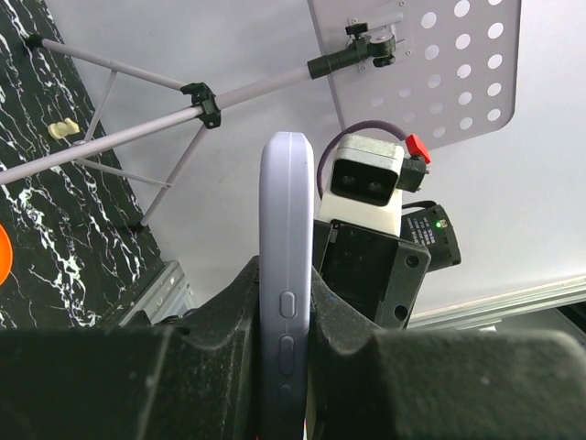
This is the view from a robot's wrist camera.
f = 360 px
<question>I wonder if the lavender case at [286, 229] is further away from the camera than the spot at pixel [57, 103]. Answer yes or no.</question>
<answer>no</answer>
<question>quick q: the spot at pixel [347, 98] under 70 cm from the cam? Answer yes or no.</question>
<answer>yes</answer>
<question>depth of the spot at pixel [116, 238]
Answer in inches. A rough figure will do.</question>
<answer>25 in</answer>
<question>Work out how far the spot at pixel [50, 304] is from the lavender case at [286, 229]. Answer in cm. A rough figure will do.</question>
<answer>51 cm</answer>
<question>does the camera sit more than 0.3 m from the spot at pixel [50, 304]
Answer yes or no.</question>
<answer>yes</answer>
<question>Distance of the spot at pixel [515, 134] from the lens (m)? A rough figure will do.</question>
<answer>0.66 m</answer>
